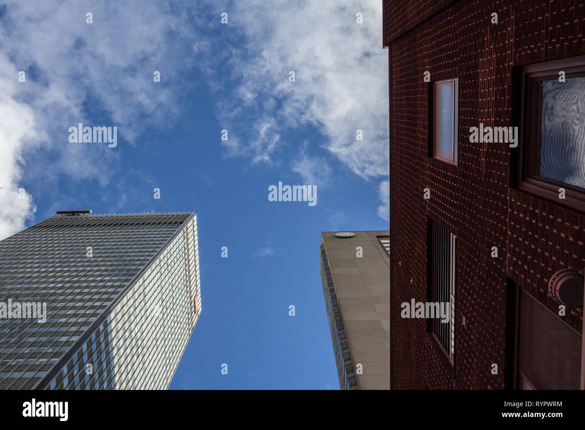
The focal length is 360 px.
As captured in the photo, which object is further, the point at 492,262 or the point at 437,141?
the point at 437,141

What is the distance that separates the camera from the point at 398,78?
24.2 metres

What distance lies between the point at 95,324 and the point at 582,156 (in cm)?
8229

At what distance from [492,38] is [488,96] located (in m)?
1.95

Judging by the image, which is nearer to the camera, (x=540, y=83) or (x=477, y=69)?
(x=540, y=83)

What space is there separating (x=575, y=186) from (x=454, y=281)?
28.5 ft

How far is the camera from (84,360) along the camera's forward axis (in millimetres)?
67562

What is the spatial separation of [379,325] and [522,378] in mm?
47750

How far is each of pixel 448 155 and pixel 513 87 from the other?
6031 millimetres

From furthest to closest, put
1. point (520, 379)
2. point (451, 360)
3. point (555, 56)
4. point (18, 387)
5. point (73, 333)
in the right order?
point (73, 333) > point (18, 387) > point (451, 360) > point (520, 379) > point (555, 56)

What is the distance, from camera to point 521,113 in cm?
1115

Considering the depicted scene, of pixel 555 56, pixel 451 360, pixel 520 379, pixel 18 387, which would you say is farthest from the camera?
pixel 18 387

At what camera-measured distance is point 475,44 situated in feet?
45.2

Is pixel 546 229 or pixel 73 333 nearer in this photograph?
pixel 546 229

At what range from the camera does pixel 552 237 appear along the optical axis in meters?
9.70

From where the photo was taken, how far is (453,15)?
15.5 meters

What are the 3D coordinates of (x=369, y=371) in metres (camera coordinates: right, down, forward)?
(10.47, 21.35, 49.59)

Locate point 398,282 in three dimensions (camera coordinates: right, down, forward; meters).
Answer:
(7.82, 5.00, 26.80)

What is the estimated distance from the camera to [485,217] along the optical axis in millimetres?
13328

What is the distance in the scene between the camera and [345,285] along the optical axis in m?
67.6

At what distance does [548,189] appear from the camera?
10180mm

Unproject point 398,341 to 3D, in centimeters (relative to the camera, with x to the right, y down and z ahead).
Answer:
(804, 957, 2745)

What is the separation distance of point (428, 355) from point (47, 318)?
81051mm
